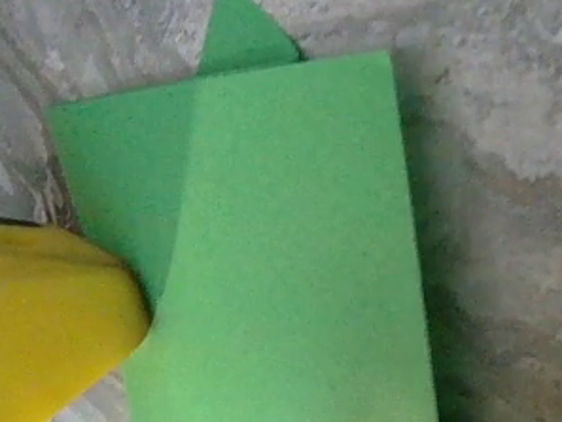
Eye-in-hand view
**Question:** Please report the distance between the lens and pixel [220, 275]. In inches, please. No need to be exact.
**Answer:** about 5 in

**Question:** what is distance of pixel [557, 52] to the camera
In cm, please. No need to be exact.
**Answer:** about 7 cm

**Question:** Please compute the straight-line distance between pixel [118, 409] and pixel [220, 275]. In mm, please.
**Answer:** about 74 mm

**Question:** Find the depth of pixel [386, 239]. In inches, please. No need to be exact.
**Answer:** about 3 in

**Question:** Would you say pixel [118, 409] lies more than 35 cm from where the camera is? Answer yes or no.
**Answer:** no

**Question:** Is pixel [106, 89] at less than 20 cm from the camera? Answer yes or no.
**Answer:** yes

